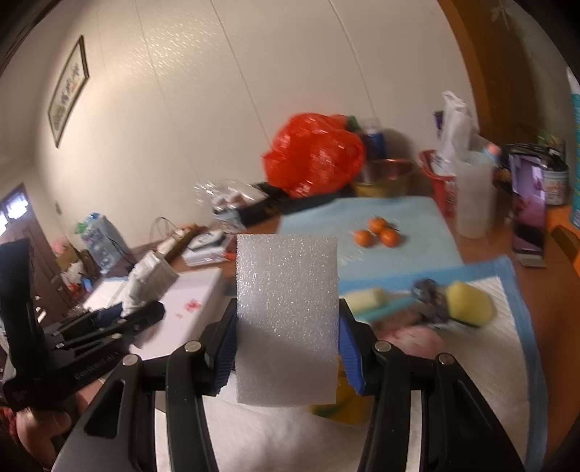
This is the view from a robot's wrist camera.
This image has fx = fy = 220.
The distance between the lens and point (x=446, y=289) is 10 in.
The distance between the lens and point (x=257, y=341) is 4 in.
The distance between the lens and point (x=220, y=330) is 3 in.
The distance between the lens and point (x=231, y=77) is 25 in.
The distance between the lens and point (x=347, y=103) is 24 in.
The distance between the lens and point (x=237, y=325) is 4 in.
